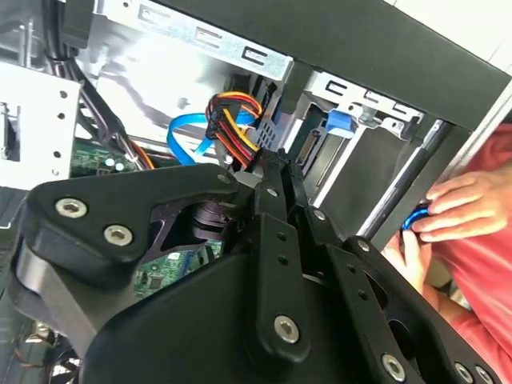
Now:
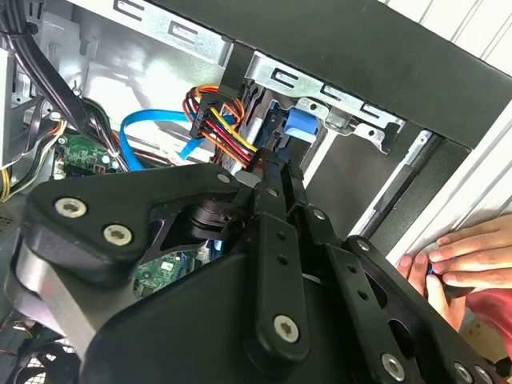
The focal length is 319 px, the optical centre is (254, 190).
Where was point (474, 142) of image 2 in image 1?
[474, 126]
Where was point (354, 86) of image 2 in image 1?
[391, 90]
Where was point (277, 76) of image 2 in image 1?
[330, 87]
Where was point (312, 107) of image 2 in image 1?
[349, 108]
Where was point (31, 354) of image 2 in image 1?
[56, 363]
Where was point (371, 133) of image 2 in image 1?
[394, 124]
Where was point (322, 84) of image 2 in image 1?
[365, 90]
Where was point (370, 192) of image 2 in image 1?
[383, 171]
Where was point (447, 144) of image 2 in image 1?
[456, 129]
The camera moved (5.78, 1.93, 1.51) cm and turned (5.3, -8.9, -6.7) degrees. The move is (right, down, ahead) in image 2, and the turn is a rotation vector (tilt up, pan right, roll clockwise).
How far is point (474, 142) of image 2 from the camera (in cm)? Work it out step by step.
Match in image 1: (474, 126)
Lens distortion: small
Corrected for the turn = (474, 126) rotated by (-5.3, 8.9, 6.7) degrees = (559, 182)
Parallax in x = 559 - 474 = 85 px
Pixels from centre = 559 - 254 = 305 px
Depth = (focal length · move right - pixels from centre · move ahead) / parallax = (319 · 5.78 - 305 · 1.51) / 85 = (1843.82 - 460.55) / 85 = 1383.27 / 85 = 16.3 cm
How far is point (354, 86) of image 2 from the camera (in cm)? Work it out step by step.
Match in image 1: (391, 90)
Lens distortion: small
Corrected for the turn = (391, 90) rotated by (-5.3, 8.9, 6.7) degrees = (460, 135)
Parallax in x = 460 - 354 = 106 px
Pixels from centre = 460 - 254 = 206 px
Depth = (focal length · move right - pixels from centre · move ahead) / parallax = (319 · 5.78 - 206 · 1.51) / 106 = (1843.82 - 311.06) / 106 = 1532.76 / 106 = 14.5 cm
